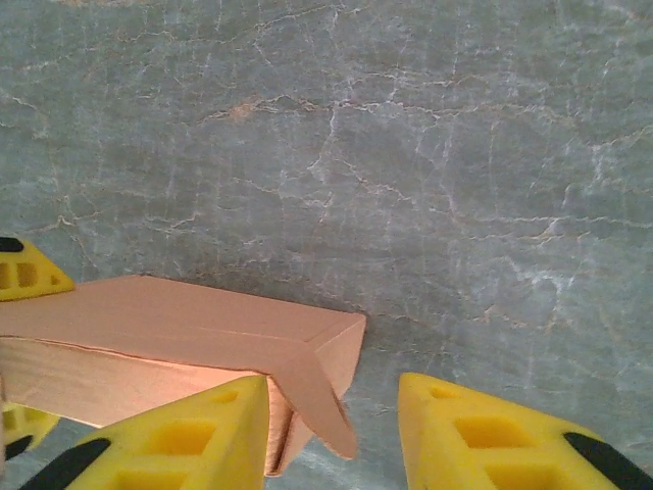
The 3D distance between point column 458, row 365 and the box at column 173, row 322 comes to 15.0 centimetres.
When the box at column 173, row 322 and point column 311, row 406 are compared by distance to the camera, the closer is point column 311, row 406.
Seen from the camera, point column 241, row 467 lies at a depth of 6.9 centimetres.
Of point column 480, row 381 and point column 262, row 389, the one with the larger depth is point column 480, row 381.
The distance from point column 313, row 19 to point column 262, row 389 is 23.8 centimetres.
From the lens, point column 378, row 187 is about 23.4 centimetres away.
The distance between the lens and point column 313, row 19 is 25.0 centimetres.
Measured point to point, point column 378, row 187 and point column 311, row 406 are 14.1 centimetres apart.
